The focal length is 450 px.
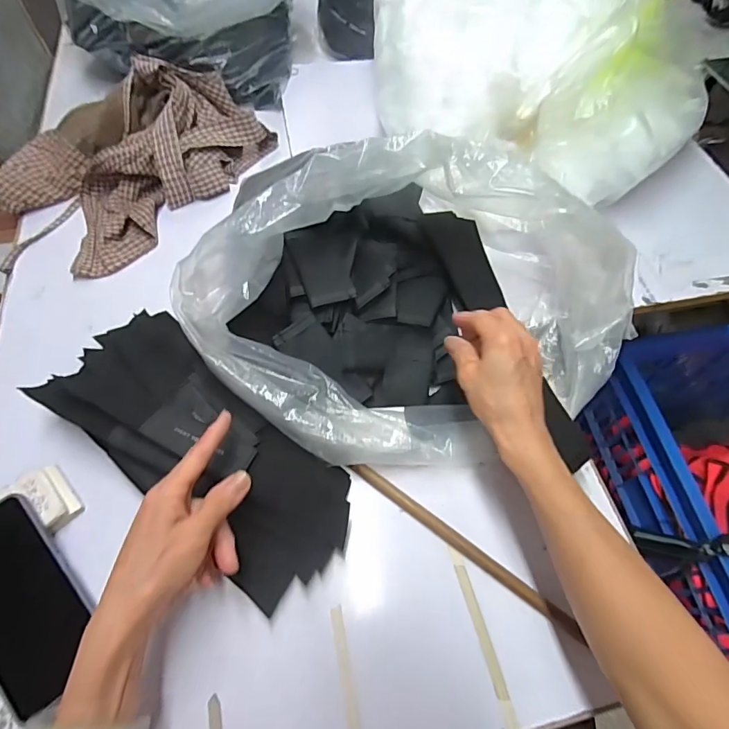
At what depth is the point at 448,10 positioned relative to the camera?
0.540m

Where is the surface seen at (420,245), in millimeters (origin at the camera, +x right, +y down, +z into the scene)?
(66, -141, 530)

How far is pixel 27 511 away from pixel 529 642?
0.442 m

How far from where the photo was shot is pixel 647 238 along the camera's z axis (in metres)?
0.587

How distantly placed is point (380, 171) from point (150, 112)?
0.440 m

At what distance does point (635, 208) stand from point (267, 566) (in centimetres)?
63.6

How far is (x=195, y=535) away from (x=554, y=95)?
56.8 centimetres

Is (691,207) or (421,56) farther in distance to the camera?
(691,207)

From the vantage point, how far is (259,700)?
1.162 ft

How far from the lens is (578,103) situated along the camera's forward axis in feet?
1.697

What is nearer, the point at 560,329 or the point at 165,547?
the point at 165,547

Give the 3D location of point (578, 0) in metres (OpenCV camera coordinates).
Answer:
(0.245, -0.417, 0.512)

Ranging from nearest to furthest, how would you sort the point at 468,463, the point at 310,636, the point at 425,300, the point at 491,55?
the point at 310,636 → the point at 468,463 → the point at 425,300 → the point at 491,55

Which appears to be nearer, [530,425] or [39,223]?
[530,425]

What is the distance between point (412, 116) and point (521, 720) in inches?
25.70

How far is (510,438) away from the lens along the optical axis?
339 millimetres

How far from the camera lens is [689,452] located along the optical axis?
3.281 ft

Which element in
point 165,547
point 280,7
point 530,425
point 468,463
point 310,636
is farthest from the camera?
point 280,7

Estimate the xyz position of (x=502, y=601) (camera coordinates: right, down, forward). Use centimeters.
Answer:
(11.9, 20.3, 38.4)

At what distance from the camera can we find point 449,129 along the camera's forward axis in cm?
59.7

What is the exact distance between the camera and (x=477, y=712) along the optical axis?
35.2 cm

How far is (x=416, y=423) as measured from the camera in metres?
0.449

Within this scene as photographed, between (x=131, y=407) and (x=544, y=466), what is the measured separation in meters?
0.361
